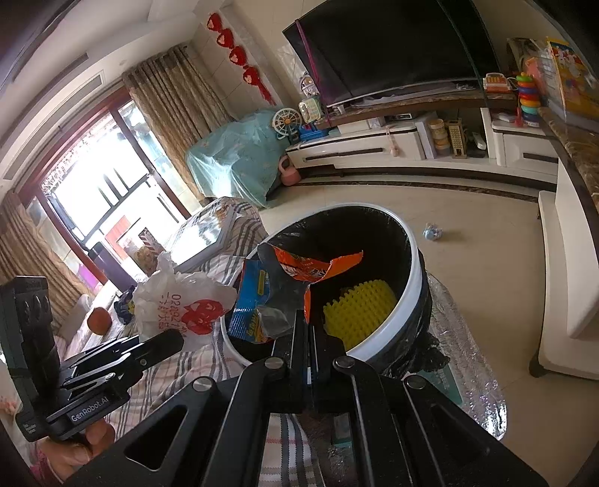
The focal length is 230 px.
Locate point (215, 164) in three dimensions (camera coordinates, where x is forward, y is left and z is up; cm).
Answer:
(181.0, 78.3, 82.0)

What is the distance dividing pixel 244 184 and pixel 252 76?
3.475 ft

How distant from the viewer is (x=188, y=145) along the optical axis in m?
2.146

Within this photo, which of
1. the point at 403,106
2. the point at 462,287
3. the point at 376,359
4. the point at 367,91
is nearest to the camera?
the point at 376,359

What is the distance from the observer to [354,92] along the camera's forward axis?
117.3 cm

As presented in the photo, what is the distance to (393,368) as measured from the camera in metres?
0.135

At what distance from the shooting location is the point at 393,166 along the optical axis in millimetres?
1242

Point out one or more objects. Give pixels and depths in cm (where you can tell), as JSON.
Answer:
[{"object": "yellow foam fruit net", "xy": [359, 311]}, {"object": "black bag", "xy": [425, 301], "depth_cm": 15.5}]

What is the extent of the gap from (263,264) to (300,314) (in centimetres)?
3.2

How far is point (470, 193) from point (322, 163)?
1.089 meters

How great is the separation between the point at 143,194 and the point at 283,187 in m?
2.810

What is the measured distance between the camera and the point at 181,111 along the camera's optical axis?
6.421 ft

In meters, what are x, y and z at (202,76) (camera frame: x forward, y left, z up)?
(1.950, 1.241, 2.202)

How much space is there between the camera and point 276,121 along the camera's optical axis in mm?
1661

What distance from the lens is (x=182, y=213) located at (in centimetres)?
247.7

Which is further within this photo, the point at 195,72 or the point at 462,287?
the point at 195,72

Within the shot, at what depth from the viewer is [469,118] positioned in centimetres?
83.7

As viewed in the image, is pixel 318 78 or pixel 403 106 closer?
pixel 403 106
